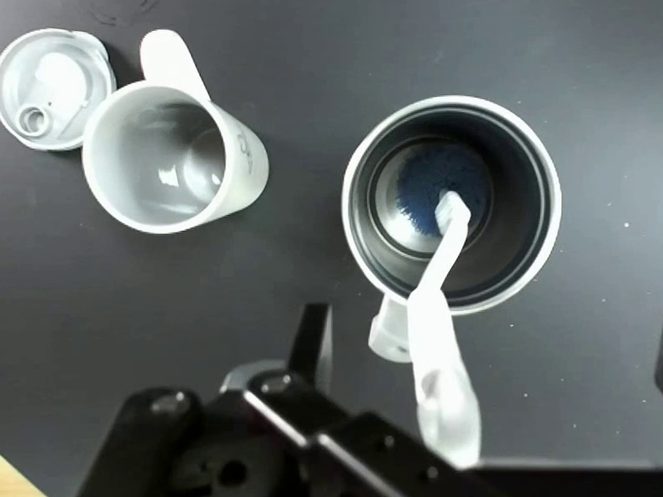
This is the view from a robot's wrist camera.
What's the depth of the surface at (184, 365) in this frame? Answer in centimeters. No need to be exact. About 50 cm
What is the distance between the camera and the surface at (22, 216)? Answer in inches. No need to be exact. About 20 in
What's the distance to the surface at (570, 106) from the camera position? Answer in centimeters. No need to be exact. About 44 cm
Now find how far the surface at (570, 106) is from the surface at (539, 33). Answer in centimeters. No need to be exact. About 6 cm
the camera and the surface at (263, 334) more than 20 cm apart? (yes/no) Yes
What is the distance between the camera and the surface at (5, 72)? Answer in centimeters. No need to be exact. About 47 cm
